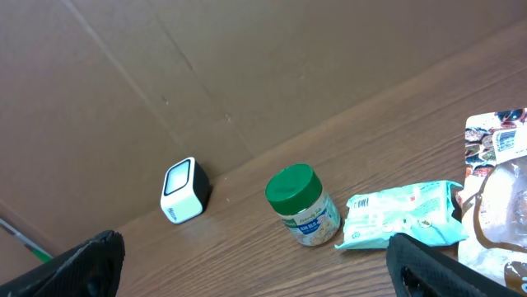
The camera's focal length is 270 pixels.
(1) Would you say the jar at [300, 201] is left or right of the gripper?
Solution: right
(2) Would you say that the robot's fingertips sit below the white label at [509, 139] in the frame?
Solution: yes
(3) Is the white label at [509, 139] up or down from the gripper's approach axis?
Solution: down
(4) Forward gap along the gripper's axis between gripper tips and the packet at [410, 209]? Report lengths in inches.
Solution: 5.8
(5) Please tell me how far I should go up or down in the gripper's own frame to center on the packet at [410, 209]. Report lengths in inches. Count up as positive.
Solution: -3.9
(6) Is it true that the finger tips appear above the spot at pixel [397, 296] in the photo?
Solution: yes
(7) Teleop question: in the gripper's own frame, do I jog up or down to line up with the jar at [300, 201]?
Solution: down
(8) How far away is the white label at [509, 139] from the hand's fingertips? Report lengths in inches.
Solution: 10.8
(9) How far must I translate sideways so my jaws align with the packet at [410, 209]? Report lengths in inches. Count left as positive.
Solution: -5.9
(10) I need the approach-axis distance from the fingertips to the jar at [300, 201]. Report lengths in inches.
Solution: 6.9
